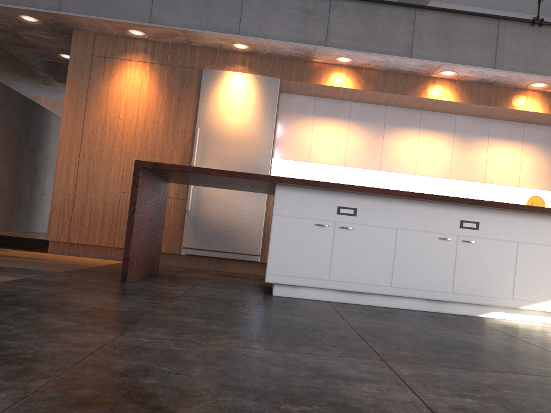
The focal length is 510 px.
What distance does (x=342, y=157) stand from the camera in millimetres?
6904

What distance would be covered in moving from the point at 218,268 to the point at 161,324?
3.85 metres

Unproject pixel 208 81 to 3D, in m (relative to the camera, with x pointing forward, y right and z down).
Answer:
(6.34, -0.81, -1.52)

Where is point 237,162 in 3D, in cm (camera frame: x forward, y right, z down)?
(626, -46, -53)

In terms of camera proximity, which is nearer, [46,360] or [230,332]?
[46,360]

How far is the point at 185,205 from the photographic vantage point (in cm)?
628

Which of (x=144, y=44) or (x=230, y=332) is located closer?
(x=230, y=332)

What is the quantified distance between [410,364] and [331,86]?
4.83m

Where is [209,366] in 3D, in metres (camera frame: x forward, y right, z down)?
(1.76, -0.23, 0.55)

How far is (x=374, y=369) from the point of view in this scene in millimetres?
1941

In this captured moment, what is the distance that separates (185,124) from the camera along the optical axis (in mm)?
6345

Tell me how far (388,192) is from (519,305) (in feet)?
4.81

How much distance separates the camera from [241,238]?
6204 millimetres

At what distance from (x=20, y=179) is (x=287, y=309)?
5.92 m

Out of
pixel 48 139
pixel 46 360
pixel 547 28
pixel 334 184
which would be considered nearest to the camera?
pixel 46 360

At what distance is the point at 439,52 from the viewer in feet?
19.5

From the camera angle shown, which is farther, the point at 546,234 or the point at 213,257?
the point at 213,257

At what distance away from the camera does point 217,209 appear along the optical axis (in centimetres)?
622

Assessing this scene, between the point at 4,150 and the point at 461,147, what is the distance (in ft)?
20.6

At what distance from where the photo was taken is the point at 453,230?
4.19 m

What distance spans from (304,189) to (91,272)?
203 centimetres

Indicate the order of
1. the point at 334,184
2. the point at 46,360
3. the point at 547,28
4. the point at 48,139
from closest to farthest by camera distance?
the point at 46,360
the point at 334,184
the point at 547,28
the point at 48,139

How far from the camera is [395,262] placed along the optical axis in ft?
13.7
